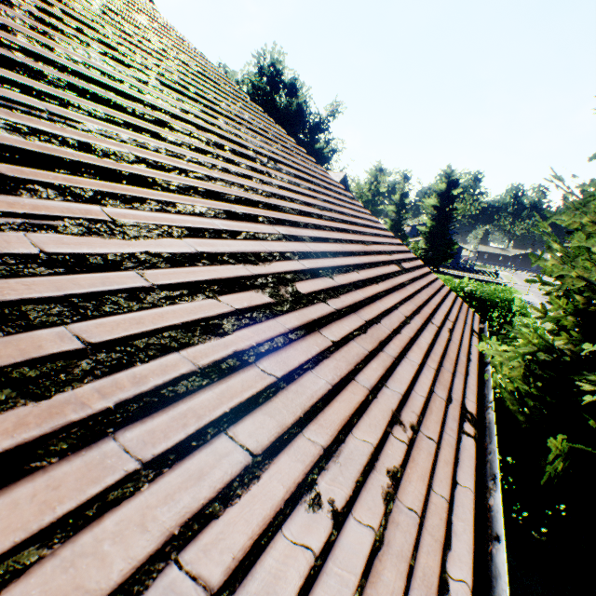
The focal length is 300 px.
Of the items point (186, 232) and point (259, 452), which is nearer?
point (259, 452)

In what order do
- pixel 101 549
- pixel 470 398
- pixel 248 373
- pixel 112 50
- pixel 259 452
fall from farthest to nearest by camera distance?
pixel 470 398, pixel 112 50, pixel 248 373, pixel 259 452, pixel 101 549

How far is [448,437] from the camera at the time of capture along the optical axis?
230 cm

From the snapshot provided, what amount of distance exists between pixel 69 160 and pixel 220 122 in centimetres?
221

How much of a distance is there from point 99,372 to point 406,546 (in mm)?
1500

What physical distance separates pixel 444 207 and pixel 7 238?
5122cm

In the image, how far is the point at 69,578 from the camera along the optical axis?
2.16ft

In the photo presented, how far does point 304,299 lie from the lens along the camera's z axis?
2.12 m

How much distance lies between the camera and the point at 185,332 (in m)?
1.26

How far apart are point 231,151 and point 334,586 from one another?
3.18 meters

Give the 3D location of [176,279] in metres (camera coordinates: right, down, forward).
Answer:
(-0.58, -0.09, 1.41)

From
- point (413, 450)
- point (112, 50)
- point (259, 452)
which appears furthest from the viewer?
point (112, 50)

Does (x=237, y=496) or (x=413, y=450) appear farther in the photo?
(x=413, y=450)

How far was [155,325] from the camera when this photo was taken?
46.7 inches

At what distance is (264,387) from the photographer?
1367 millimetres

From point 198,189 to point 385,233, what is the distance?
4424 millimetres

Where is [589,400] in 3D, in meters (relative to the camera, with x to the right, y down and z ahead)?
(3.97, 1.41, 4.07)

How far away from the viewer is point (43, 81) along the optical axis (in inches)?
64.8

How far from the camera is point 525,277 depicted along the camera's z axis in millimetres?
74375

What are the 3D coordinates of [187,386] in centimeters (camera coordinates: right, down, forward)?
(-42, 33, 112)

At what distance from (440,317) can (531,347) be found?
5.27 ft

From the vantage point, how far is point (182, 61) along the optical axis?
3.65 meters

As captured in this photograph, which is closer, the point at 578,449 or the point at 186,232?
the point at 186,232
